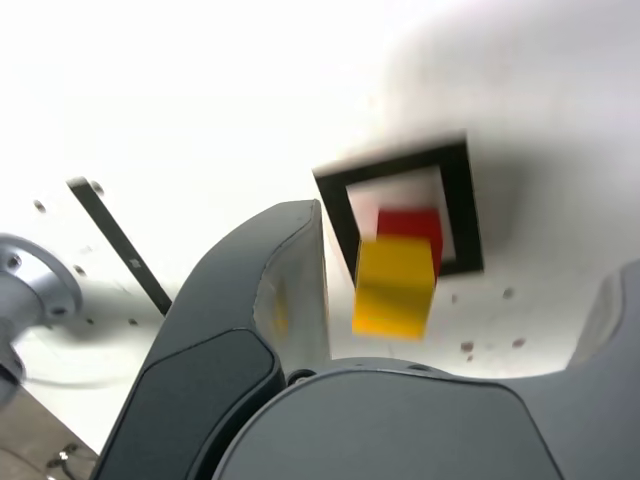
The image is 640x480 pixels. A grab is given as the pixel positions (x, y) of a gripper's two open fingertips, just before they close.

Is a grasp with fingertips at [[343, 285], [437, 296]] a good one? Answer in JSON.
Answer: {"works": true}

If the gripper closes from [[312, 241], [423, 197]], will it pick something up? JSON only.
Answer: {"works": false, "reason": "misses"}

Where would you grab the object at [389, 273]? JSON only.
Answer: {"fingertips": [[342, 269], [454, 280]]}

